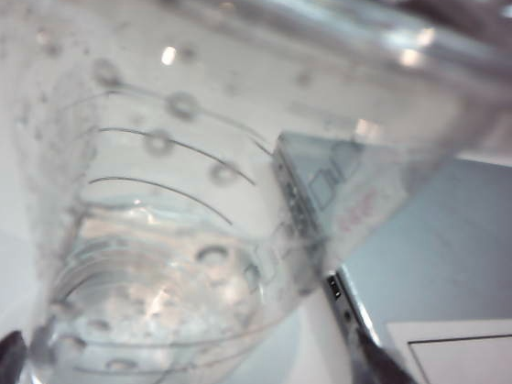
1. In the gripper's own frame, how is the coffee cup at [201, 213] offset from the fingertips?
left: 0.5 centimeters, down: 4.2 centimeters, forward: 11.6 centimeters
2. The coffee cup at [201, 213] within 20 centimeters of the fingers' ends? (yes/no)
yes
